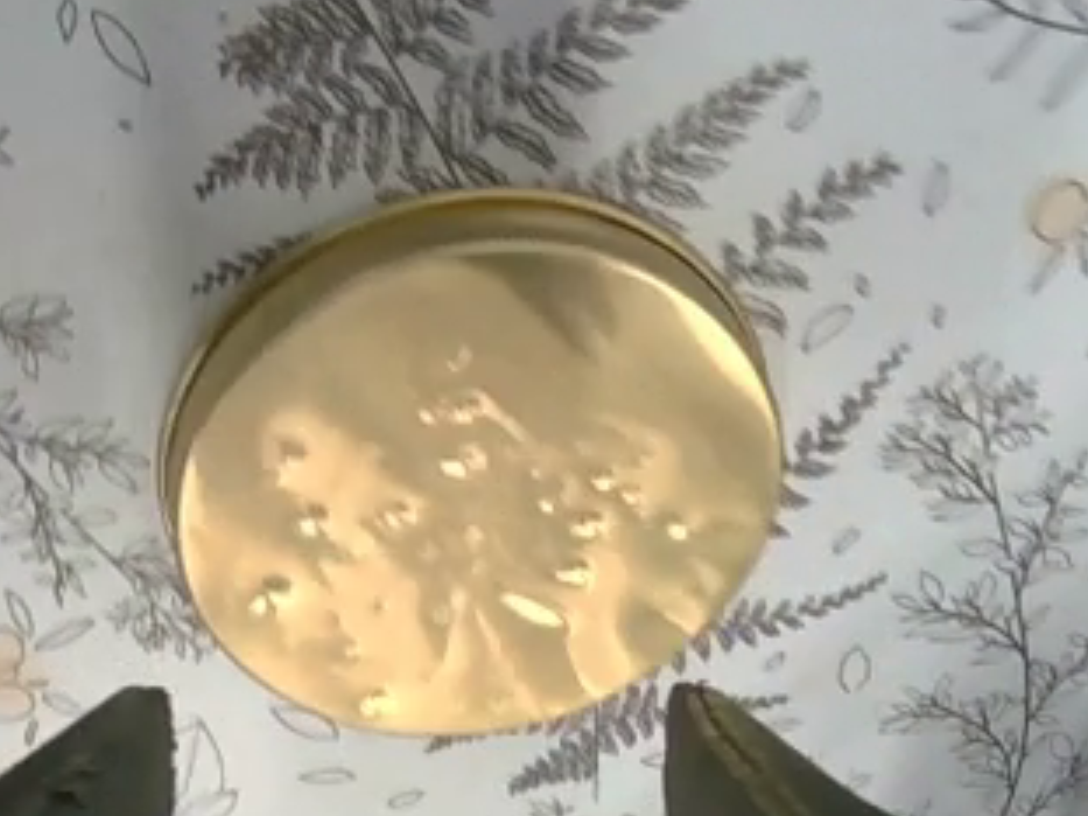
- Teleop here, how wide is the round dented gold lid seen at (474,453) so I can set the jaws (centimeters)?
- 7.9 centimeters, roughly.
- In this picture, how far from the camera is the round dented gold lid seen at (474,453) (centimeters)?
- Approximately 17.4 centimeters.
